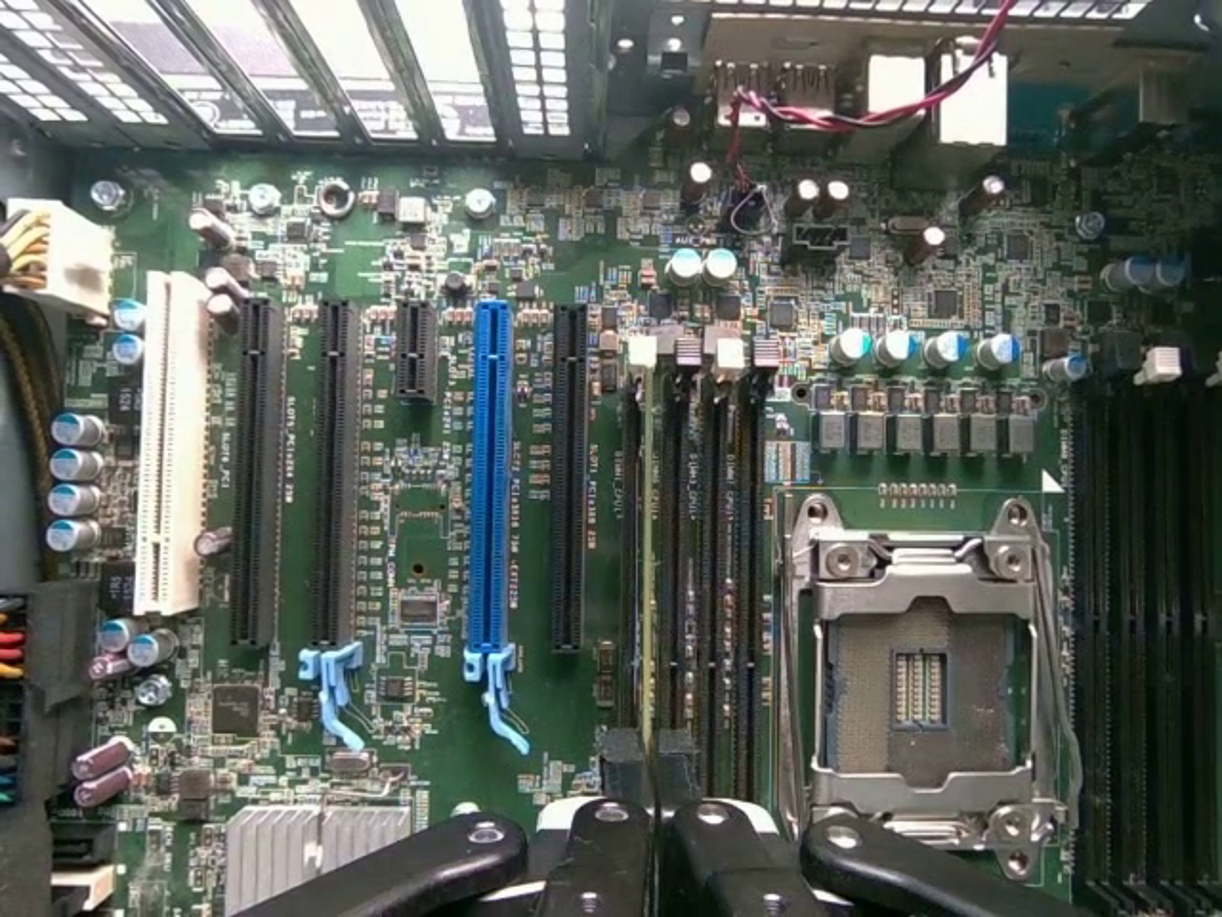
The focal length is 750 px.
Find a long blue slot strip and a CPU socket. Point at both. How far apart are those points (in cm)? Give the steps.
Long blue slot strip: pixel (491, 495), depth ≈ 19.8 cm
CPU socket: pixel (919, 677), depth ≈ 20.3 cm
Offset in the image plane ≈ 12.5 cm
Depth offset = 20.3 - 19.8 = 0.5 cm
Total distance = √(offset in the image plane² + depth offset²) = √(12.5² + 0.5²) = 12.5 cm
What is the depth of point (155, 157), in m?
0.204
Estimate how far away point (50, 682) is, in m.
0.179
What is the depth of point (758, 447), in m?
0.204
